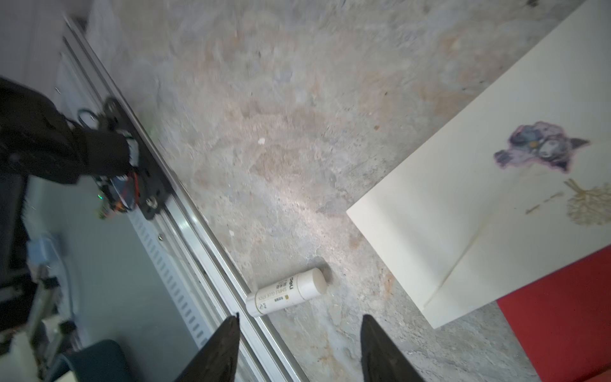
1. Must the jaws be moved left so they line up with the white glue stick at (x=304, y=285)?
No
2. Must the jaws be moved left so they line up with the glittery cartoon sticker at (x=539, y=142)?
No
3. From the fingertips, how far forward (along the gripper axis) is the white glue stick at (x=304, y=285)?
3.3 inches
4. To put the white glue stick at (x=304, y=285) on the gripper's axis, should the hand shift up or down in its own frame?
Down
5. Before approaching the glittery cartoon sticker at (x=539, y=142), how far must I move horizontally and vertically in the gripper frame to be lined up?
Right by 6.1 inches; up by 2.4 inches
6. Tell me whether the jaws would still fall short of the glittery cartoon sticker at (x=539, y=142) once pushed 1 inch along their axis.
Yes
